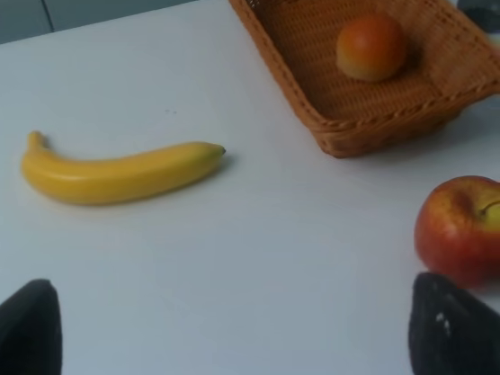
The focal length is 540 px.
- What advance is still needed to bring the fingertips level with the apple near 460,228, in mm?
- 229 mm ahead.
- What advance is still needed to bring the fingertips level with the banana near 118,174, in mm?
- 324 mm ahead.
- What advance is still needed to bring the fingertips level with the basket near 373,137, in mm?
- 333 mm ahead.
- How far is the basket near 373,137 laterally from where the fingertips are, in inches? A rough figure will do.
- It's 5 in to the right.
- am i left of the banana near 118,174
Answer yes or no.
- no
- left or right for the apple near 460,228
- The apple near 460,228? right.
